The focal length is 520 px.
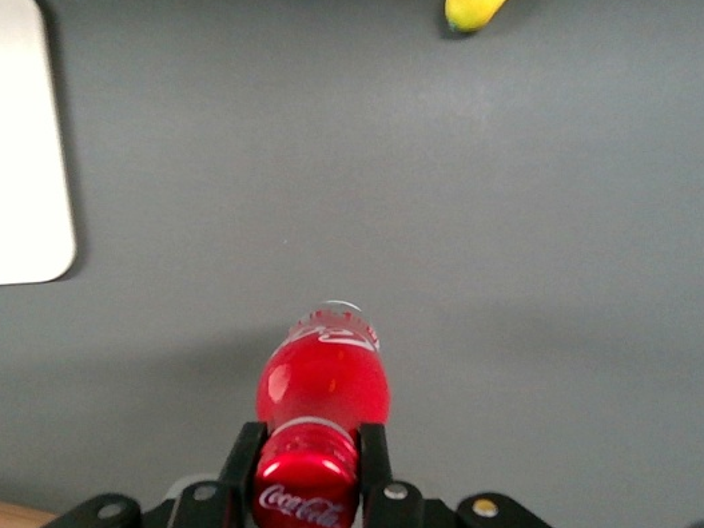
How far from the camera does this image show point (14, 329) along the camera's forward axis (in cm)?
48.6

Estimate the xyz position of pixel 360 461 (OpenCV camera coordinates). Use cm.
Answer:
(0.2, 4.9, 12.7)

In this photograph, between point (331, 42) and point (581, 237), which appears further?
point (581, 237)

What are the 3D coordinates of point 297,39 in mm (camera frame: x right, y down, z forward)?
(-49, -199, 457)

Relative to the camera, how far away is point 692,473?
1.734 ft

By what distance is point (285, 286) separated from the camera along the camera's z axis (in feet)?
1.602

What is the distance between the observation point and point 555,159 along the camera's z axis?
479 millimetres

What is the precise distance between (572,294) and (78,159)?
18.93 inches

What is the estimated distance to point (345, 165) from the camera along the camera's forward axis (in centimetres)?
47.4

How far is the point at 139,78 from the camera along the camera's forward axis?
0.457m

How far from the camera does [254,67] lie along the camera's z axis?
45.9 cm

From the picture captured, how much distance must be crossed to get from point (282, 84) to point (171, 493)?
1.361 feet

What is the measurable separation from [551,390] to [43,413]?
50.6cm

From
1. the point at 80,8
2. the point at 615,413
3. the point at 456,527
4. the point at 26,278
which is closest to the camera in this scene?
the point at 456,527

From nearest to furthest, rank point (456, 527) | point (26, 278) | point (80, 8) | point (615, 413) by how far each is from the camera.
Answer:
point (456, 527), point (80, 8), point (26, 278), point (615, 413)

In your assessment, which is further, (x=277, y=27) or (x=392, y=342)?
(x=392, y=342)

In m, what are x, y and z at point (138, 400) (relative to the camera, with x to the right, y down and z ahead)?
(-0.212, 0.135, 0.500)

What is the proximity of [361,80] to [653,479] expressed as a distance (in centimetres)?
49.4

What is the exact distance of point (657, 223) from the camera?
490mm

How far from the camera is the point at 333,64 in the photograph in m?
0.461

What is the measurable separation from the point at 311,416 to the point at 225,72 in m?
0.394

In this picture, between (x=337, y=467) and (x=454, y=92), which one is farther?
(x=454, y=92)

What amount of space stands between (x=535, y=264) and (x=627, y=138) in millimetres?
140
